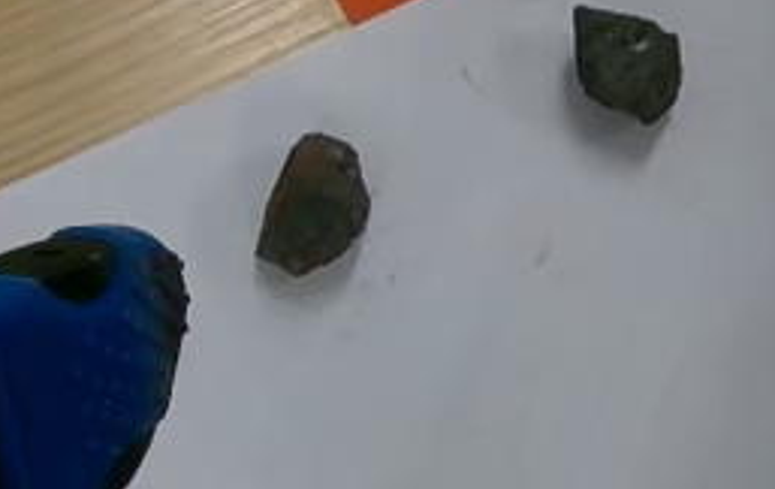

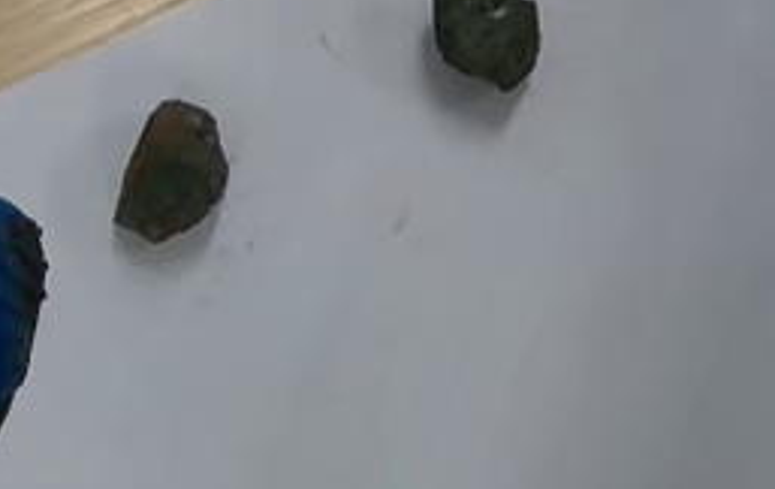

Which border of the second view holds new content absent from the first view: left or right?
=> right
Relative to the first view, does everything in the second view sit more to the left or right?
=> left
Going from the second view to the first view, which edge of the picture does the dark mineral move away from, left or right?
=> left
